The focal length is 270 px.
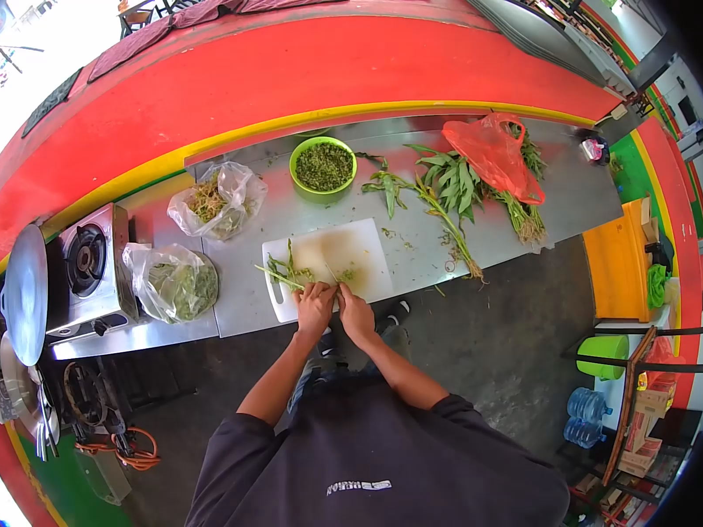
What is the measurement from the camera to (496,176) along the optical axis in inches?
25.79

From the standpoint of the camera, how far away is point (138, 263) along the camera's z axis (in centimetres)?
45.1

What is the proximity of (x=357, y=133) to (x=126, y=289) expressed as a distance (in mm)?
851

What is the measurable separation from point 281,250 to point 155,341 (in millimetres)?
462

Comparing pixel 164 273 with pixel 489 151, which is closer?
pixel 164 273

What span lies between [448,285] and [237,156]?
4.328ft

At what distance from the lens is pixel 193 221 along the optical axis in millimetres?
606

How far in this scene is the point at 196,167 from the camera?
27.68 inches

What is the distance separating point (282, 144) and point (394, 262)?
47.6 cm

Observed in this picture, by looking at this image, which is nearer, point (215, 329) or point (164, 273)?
point (164, 273)

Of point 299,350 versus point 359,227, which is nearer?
point 299,350

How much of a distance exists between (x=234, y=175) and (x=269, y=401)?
1.811ft

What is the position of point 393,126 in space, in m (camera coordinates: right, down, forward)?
(0.145, -0.445, 0.790)

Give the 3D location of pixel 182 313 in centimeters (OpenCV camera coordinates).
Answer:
(-44.4, 13.4, 60.3)

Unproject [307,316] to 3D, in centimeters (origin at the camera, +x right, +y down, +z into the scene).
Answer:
(-9.7, 11.8, 58.9)

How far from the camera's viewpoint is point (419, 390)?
0.438 meters

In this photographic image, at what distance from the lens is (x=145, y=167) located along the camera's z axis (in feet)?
1.926

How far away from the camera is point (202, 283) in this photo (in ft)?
1.962

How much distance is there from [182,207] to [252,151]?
0.274 m

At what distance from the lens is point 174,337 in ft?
2.004

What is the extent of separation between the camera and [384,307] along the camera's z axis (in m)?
1.479
